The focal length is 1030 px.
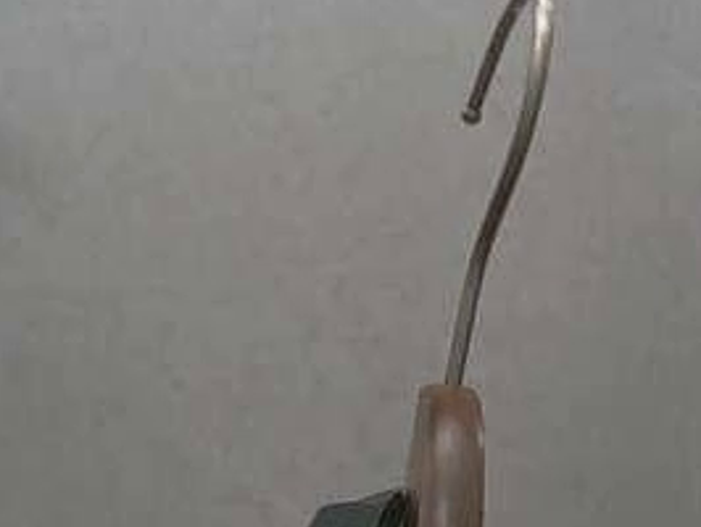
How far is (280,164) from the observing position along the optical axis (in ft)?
4.795

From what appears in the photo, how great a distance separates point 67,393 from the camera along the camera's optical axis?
1.413 m

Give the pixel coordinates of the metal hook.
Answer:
(507, 172)

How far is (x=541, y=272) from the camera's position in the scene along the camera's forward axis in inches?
55.93

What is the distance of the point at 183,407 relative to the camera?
4.604ft

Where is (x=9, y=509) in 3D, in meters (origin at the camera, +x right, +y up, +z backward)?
(-0.429, -0.316, -1.387)

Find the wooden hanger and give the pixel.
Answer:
[446,499]

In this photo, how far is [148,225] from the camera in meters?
1.451

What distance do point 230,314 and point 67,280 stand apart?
21.9 centimetres

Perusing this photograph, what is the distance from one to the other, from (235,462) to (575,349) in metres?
0.480

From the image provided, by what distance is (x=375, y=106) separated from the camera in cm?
147.3

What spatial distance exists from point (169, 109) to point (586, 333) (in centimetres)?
65.3

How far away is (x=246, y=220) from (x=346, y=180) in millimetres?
146

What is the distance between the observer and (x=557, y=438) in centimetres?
137.7

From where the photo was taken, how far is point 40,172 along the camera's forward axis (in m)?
1.469

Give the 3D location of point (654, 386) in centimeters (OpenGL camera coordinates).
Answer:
(42.1, -17.1, -138.5)
